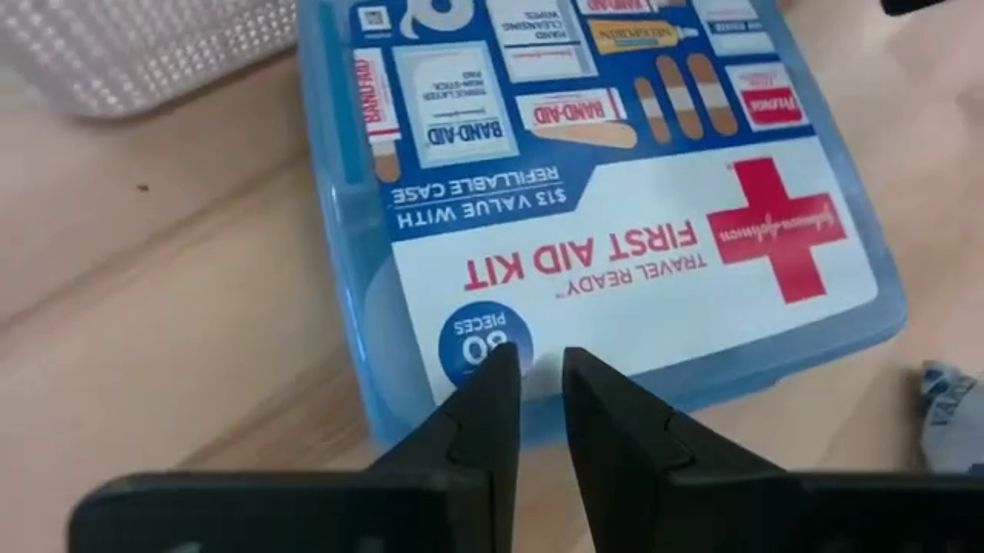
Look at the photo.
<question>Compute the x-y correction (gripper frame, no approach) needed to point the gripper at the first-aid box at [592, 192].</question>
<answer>Go 14 mm right and 34 mm up.</answer>
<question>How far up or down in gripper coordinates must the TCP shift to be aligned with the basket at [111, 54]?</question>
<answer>Move the gripper 66 mm up.</answer>
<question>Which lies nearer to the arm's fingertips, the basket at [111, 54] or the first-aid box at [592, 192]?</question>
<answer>My pick is the first-aid box.</answer>
